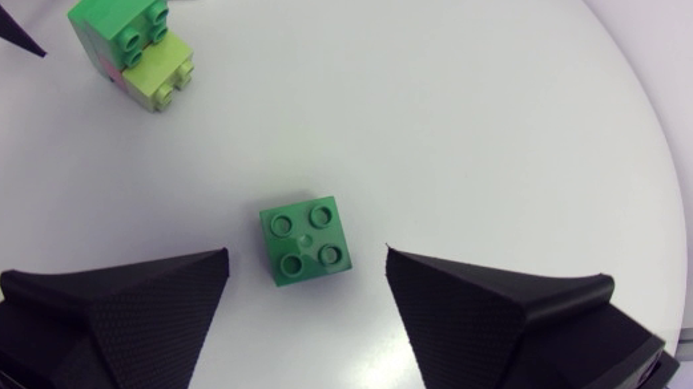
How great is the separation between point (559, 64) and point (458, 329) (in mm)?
299

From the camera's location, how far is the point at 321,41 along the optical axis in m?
0.166

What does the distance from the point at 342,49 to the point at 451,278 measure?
0.145 metres

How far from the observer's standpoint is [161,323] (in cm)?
6.3

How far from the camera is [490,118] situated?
7.19 inches

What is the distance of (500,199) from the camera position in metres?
0.170

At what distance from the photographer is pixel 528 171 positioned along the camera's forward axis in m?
0.182

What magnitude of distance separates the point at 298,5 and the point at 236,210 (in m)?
0.138

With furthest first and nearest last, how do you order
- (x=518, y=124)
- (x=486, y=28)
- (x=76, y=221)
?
1. (x=486, y=28)
2. (x=518, y=124)
3. (x=76, y=221)

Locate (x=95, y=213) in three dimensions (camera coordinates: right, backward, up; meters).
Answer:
(-0.125, -0.114, -0.012)

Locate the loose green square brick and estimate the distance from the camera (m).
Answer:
[306,242], 0.119 m

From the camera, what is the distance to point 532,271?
0.543ft

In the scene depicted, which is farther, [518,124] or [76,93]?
[518,124]

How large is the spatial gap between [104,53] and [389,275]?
0.154 m

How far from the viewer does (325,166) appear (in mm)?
148

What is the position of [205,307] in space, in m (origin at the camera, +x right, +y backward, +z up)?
(-0.049, -0.095, -0.041)

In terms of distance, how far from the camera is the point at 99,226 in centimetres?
11.3
